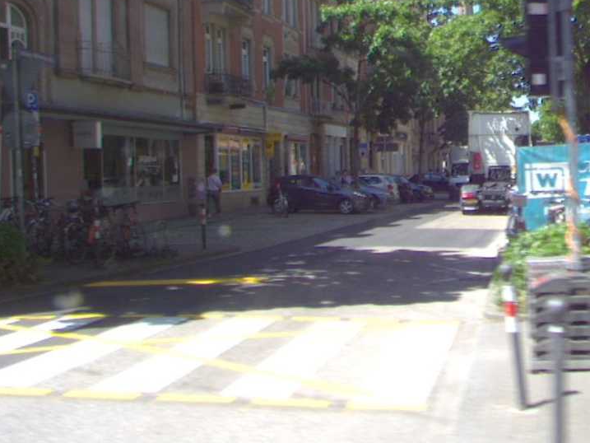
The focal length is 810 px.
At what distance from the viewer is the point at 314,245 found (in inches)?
727

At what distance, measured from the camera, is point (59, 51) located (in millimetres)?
24192

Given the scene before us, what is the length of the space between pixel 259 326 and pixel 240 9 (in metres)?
26.3

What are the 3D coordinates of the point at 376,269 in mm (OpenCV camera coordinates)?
(1372, 782, 13591)

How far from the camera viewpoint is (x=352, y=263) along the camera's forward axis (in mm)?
14612

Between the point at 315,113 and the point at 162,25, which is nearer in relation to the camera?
the point at 162,25

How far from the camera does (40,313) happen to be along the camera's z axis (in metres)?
10.4

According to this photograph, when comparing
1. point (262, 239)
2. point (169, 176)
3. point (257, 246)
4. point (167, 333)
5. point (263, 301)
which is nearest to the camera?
point (167, 333)

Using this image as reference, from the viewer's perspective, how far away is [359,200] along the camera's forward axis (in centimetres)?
3055

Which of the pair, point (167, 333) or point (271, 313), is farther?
point (271, 313)

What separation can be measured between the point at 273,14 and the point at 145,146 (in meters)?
12.8

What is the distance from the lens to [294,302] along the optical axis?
10.3 metres

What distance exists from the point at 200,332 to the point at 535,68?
14.0ft

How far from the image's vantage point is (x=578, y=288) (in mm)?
6070

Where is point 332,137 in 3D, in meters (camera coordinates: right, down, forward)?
(2.30, -4.89, 49.53)

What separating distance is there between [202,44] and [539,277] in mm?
27682

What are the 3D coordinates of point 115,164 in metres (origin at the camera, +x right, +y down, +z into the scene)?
(-5.52, -1.78, 27.66)

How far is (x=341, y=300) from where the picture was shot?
10.6 m

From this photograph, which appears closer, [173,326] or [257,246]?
[173,326]

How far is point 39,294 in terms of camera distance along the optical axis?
40.9ft

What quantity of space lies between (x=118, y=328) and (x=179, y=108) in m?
22.0

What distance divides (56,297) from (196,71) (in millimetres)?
21052

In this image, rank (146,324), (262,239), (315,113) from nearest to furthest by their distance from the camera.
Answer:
(146,324), (262,239), (315,113)
